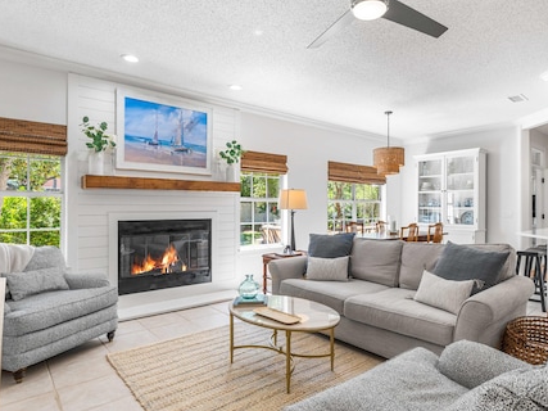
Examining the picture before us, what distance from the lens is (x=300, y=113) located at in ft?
18.8

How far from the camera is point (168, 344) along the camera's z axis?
3289 mm

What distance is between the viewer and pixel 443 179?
6.60m

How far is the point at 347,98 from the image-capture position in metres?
4.85

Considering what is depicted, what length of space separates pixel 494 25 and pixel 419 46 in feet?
2.05

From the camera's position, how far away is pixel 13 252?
10.8 ft

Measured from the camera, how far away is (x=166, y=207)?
4.72 m

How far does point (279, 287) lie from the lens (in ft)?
12.7

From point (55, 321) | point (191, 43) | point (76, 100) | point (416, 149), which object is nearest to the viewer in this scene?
point (55, 321)

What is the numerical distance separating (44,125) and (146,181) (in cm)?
106

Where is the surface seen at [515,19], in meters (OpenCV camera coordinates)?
(1.84, -1.41, 2.71)

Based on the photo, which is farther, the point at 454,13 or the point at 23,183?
the point at 23,183

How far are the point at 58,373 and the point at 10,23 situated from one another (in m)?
2.73

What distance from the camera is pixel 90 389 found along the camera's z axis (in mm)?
2578

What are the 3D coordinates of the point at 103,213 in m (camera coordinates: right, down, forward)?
(-1.82, 0.10, 4.31)

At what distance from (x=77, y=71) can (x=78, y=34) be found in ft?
2.79

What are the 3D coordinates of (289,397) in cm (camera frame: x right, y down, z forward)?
(11, 120, 233)

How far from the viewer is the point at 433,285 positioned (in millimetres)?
2739

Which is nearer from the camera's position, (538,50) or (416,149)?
(538,50)

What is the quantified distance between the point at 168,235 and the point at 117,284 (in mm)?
771

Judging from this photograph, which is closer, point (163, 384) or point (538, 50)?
point (163, 384)

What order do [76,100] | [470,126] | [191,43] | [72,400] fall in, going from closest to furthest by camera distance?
[72,400]
[191,43]
[76,100]
[470,126]

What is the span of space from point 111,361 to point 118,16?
8.59 feet
